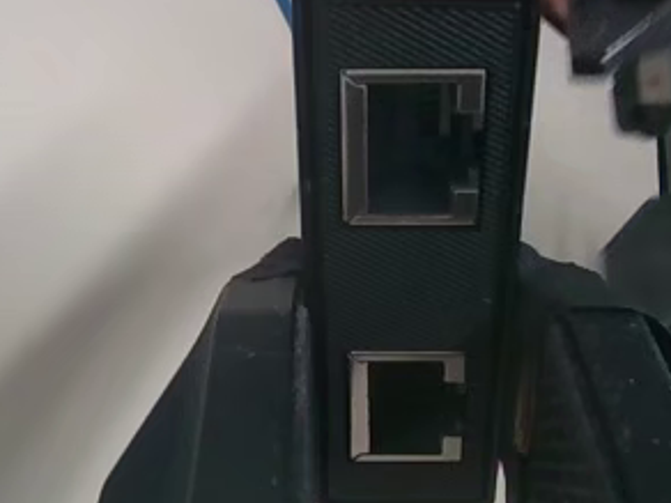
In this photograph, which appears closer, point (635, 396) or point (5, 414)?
point (635, 396)

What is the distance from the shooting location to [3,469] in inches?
7.19

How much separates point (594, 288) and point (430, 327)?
0.051 ft

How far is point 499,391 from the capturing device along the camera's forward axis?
89 millimetres

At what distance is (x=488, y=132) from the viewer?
0.261 feet

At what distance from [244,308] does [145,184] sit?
0.190 metres

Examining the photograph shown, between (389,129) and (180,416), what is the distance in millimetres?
30

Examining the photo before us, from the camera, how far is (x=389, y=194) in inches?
3.20

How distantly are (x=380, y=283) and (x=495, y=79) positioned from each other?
0.021 metres

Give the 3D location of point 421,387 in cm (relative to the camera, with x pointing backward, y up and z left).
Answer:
(-8.9, -1.3, -0.8)

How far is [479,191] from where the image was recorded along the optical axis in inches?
3.20

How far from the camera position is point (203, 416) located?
0.068 m

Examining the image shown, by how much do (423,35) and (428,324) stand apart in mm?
27

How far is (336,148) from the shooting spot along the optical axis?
0.080 m

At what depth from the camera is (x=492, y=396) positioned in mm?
89

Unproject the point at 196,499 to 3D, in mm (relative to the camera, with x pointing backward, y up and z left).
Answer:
(-62, -17, 9)

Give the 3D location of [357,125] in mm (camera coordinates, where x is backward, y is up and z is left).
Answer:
(-79, 11, -2)

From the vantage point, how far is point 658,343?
75mm

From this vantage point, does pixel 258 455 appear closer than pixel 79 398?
Yes
